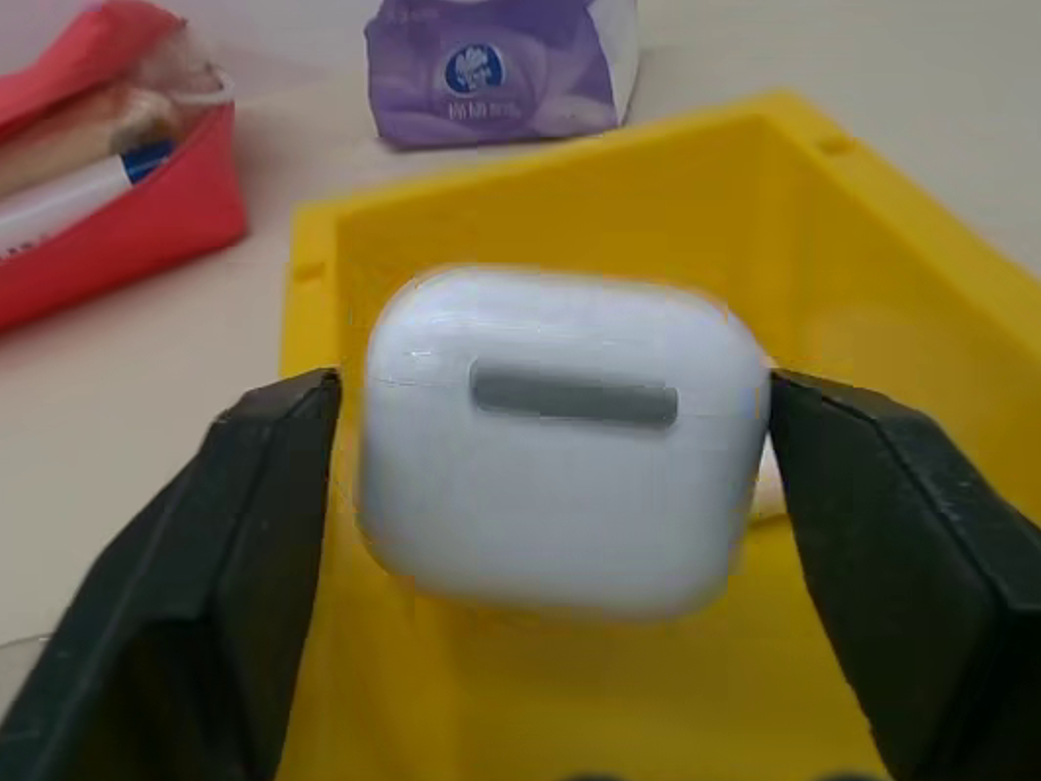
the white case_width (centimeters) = 5.0
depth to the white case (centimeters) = 9.6
